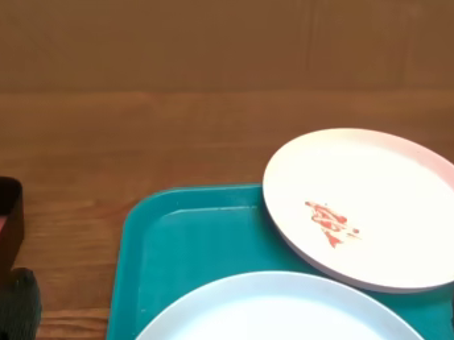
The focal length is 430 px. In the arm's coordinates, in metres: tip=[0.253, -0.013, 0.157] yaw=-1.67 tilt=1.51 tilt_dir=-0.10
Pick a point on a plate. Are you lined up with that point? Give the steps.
Plate: pixel (380, 212)
Where the gripper would land, going straight down: below the picture
Gap right in the picture ≈ 0.123 m
Gap up in the picture ≈ 0.228 m
Picture right, in the arm's axes = (cos(yaw), sin(yaw)) = (cos(-1.67), sin(-1.67)) = (-0.099, -0.995)
Picture up, in the arm's axes = (-sin(yaw), cos(yaw)) = (0.995, -0.099)
Move = gap right × picture right + gap up × picture up = 0.123 × (-0.099, -0.995) + 0.228 × (0.995, -0.099) = (0.215, -0.145) m
New position = tip + move = (0.253, -0.013) + (0.215, -0.145) = (0.468, -0.158) m
Distance to move = √(0.215² + (-0.145)²) = 0.259 m
Lined up (within 0.02 m)? 0.259 ≥ 0.02, so no
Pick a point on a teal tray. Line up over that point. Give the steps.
Teal tray: pixel (201, 236)
Where the gripper would land, going straight down: below the picture
Gap right in the picture ≈ -0.030 m
Gap up in the picture ≈ 0.200 m
Picture right, in the arm's axes = (cos(yaw), sin(yaw)) = (cos(-1.67), sin(-1.67)) = (-0.099, -0.995)
Picture up, in the arm's axes = (-sin(yaw), cos(yaw)) = (0.995, -0.099)
Move = gap right × picture right + gap up × picture up = -0.030 × (-0.099, -0.995) + 0.200 × (0.995, -0.099) = (0.202, 0.010) m
New position = tip + move = (0.253, -0.013) + (0.202, 0.010) = (0.455, -0.003) m
Distance to move = √(0.202² + 0.010²) = 0.202 m
Lined up before moving (within 0.02 m)? 0.202 ≥ 0.02, so no
